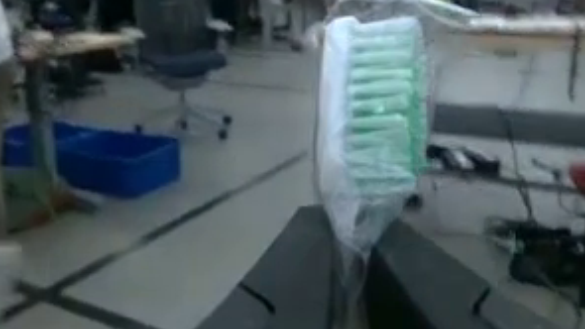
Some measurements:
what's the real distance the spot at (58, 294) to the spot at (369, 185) It's about 2.36 meters.
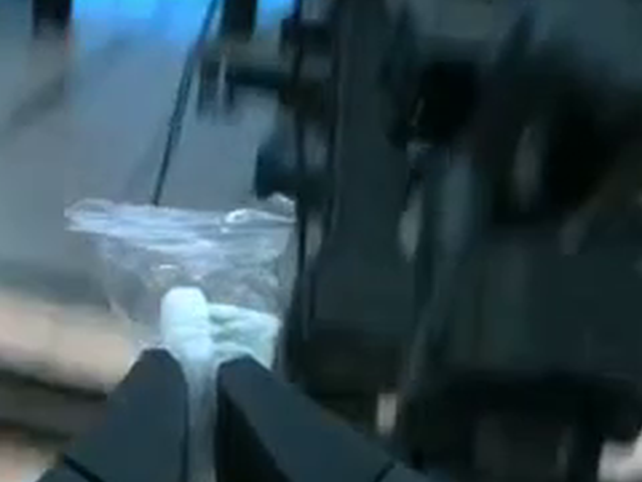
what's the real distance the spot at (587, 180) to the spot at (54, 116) It's about 3.86 meters.
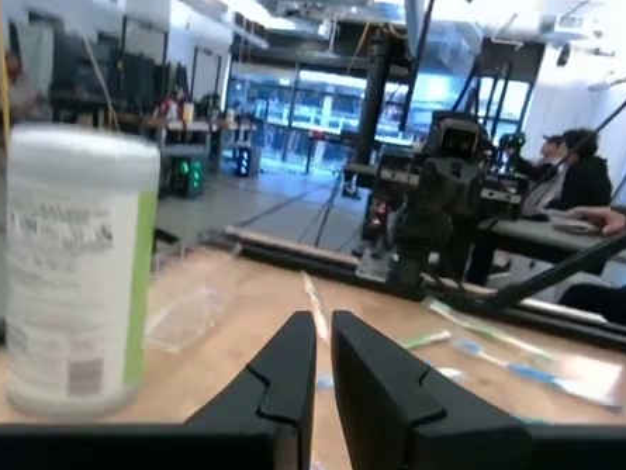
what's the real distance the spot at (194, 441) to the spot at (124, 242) It's about 0.32 meters.
